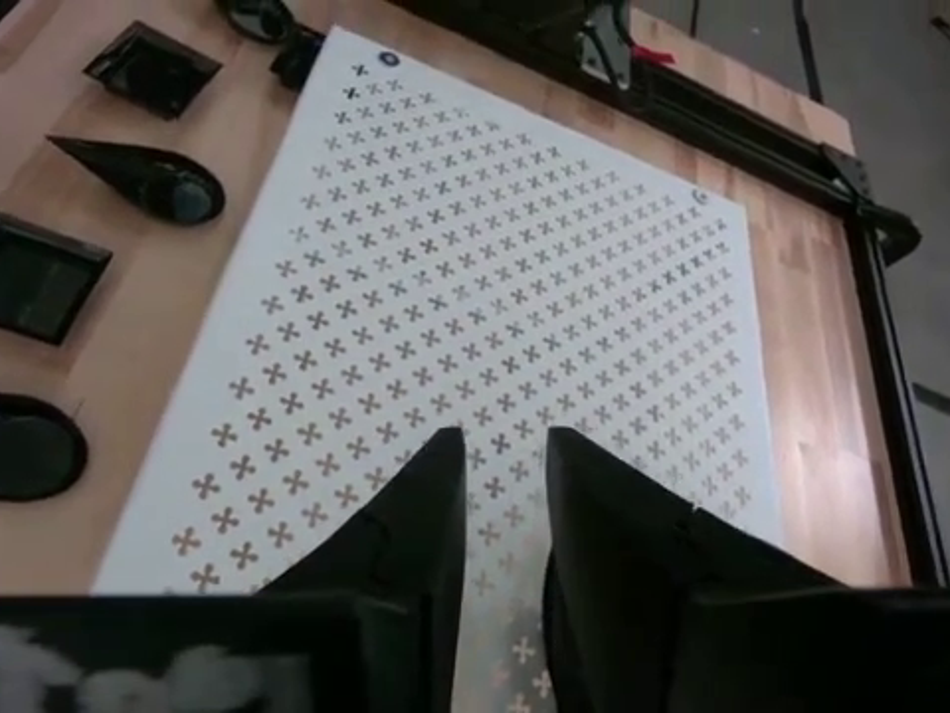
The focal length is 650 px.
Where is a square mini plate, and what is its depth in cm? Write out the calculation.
Position in the image: (147, 68)
Opposite edges: (110, 48), (197, 94)
Span in the image = √((197 - 110)² + (94 - 48)²) = 98 px
Physical span ≈ 6.0 cm
Distance from the camera = focal length × physical span / span in the image = 650 × 6.0 / 98 = 39.8 cm
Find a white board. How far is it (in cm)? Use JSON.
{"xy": [485, 280], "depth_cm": 25.7}
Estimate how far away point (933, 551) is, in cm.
47.8
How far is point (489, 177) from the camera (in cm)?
28.4
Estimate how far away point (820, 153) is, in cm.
67.2
